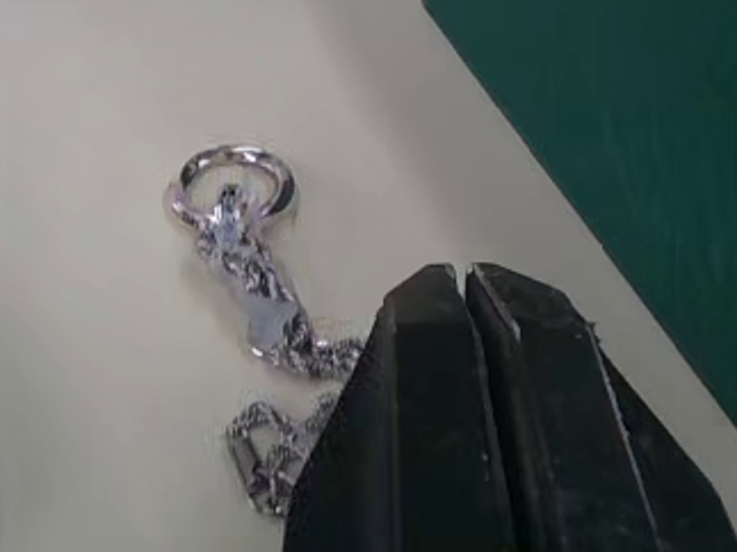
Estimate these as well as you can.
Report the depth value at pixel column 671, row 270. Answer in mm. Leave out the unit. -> 134
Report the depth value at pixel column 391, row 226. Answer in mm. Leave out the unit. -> 152
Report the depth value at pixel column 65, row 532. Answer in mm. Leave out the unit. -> 120
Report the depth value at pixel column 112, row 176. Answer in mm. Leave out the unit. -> 155
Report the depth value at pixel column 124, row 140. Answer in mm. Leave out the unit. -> 160
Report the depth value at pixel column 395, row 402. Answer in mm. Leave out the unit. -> 68
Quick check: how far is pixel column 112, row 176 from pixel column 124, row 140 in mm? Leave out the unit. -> 9
